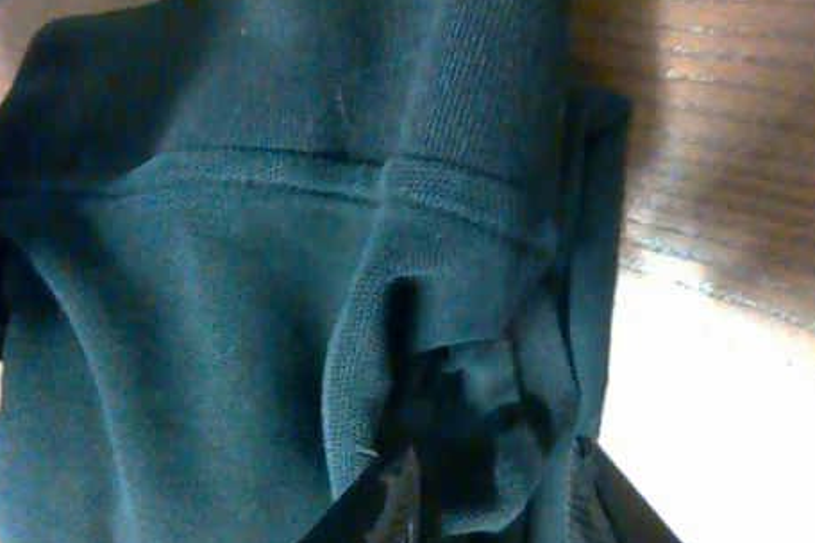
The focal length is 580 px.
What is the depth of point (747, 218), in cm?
11.7
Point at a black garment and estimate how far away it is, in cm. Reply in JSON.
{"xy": [290, 175], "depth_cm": 11.6}
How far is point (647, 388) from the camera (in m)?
0.133
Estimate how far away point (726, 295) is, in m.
0.121
